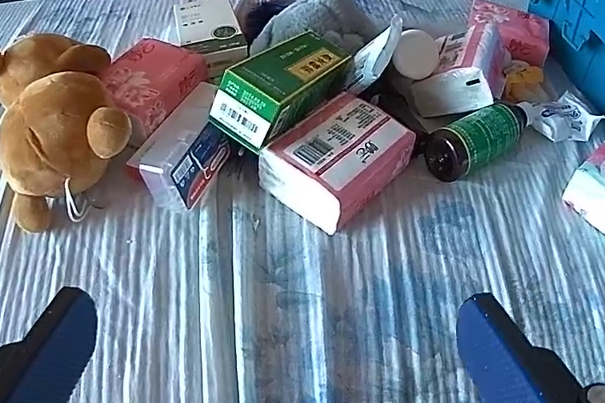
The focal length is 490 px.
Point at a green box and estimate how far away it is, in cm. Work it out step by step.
Pixel: (282, 87)
Edge pixels: (255, 55), (304, 117)
Size in the image = sqrt((304 - 255)^2 + (117 - 55)^2) = 79 px
Physical size ≈ 6.9 cm
Depth = focal length * physical size / size in the image = 490 * 6.9 / 79 = 42.8 cm
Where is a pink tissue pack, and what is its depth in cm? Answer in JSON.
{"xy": [338, 159], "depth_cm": 38.6}
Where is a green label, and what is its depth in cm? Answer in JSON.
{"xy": [482, 139], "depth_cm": 41.6}
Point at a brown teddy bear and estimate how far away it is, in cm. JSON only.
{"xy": [62, 123], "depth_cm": 37.3}
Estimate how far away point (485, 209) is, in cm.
41.4
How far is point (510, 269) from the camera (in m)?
0.366
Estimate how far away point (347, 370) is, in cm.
31.6
